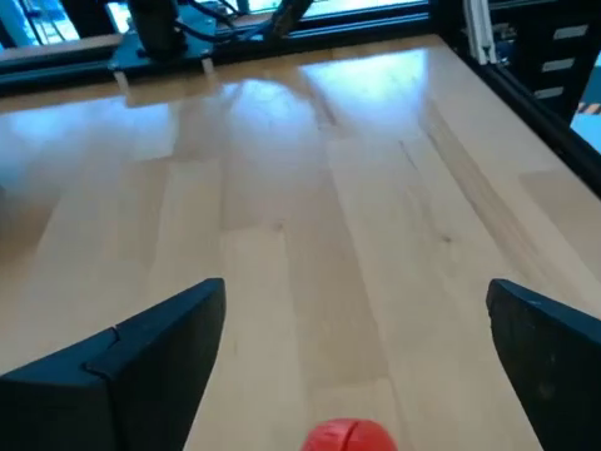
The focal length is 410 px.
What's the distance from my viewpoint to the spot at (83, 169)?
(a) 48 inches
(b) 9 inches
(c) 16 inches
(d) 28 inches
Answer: c
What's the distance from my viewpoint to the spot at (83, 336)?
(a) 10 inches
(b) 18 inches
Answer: a
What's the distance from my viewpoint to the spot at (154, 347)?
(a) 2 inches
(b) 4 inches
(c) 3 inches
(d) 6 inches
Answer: c
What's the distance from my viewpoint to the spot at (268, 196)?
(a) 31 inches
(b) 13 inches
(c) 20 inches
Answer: b
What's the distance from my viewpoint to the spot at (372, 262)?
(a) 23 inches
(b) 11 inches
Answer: b
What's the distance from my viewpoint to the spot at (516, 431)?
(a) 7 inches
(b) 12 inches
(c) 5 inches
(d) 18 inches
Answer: a
